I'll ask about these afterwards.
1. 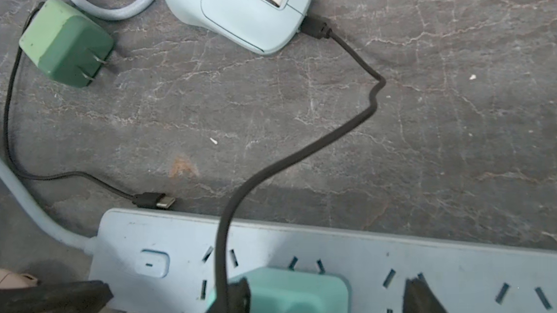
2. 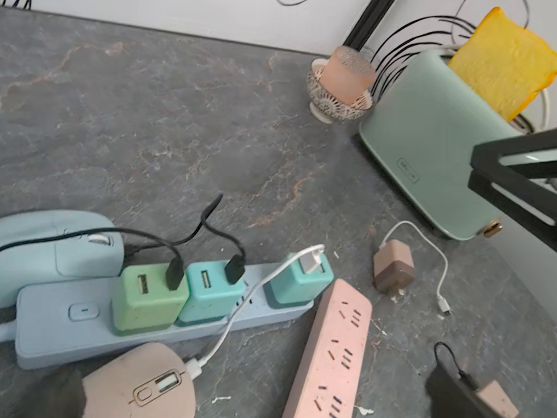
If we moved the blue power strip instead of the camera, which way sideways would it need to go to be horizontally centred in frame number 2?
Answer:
right
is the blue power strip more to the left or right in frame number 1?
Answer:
right
